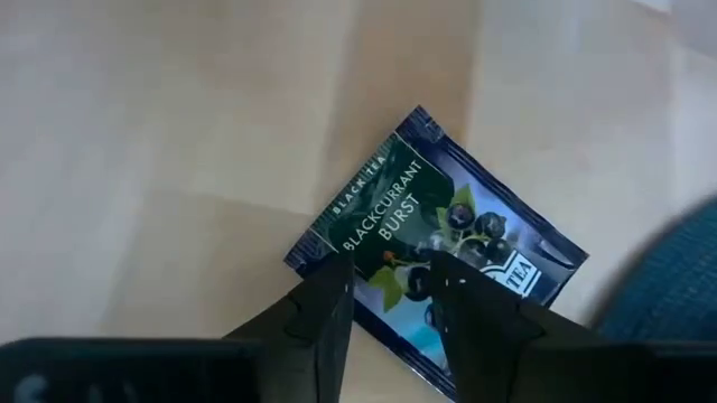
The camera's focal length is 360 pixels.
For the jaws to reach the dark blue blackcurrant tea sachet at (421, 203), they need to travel 0.8 cm right, 1.8 cm up and 0.9 cm forward.
